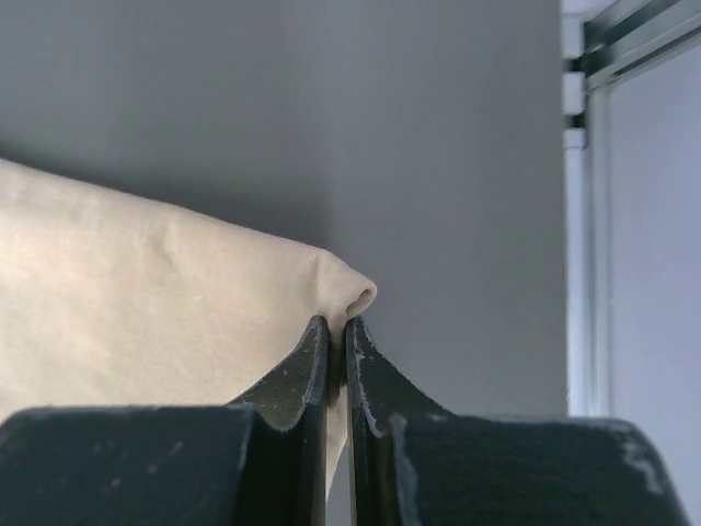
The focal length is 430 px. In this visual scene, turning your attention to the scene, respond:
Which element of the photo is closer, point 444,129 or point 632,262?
point 444,129

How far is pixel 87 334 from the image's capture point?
165 mm

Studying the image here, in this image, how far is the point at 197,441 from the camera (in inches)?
1.26

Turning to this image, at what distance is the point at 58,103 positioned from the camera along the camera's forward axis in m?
0.175

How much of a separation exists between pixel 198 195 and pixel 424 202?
10.1 centimetres

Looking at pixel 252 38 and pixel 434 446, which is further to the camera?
pixel 252 38

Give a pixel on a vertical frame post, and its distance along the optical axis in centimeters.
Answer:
(576,220), 22.4 centimeters

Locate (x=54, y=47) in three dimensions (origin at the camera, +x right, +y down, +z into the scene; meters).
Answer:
(-0.122, -0.090, 0.174)

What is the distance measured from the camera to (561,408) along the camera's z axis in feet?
0.704

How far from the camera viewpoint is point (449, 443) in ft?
0.106

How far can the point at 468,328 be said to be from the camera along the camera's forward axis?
20.5 cm

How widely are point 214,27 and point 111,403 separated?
6.34 inches

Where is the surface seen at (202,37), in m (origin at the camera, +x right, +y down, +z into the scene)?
(-0.063, -0.098, 0.182)

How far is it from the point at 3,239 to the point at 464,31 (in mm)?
211

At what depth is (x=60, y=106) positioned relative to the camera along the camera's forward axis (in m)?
0.176

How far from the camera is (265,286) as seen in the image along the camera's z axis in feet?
0.527

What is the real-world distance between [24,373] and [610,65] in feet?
1.019

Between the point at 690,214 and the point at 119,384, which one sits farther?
the point at 690,214
